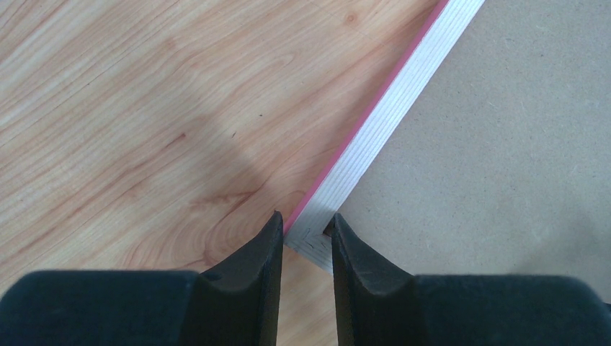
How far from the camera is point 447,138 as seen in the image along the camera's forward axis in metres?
0.16

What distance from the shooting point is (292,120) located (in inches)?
6.19

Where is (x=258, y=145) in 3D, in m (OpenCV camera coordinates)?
(-0.027, -0.016, 0.157)

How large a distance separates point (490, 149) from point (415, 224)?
0.06 m

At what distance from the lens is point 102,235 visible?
15.5cm

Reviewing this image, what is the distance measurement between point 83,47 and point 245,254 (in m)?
0.13

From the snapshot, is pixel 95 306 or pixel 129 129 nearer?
pixel 95 306

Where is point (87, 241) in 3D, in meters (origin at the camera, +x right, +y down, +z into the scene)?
(-0.112, 0.033, 0.155)

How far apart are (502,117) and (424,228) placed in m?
0.07

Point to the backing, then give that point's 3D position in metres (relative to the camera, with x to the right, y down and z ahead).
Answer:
[504, 180], at (0.104, 0.002, 0.166)

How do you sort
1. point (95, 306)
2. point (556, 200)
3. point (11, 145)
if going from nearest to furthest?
point (95, 306) < point (11, 145) < point (556, 200)

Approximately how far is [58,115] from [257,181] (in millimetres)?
99

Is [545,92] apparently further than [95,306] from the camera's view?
Yes

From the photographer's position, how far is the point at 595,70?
6.40 inches

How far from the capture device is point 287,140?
6.23 inches

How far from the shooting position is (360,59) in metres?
0.16

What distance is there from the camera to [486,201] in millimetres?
166

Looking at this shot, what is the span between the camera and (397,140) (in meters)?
0.16
